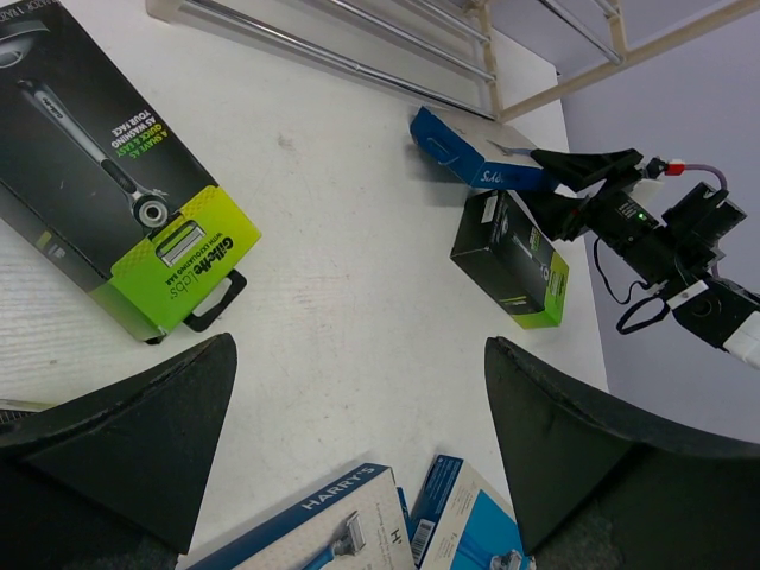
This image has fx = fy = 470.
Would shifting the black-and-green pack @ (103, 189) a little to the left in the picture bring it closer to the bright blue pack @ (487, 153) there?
No.
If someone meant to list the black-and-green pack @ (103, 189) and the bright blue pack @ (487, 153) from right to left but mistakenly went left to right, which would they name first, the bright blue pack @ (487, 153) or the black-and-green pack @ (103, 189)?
The black-and-green pack.
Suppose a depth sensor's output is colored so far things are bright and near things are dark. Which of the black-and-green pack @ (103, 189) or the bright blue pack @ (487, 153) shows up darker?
The black-and-green pack.
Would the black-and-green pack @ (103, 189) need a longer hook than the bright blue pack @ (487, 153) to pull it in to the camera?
No.
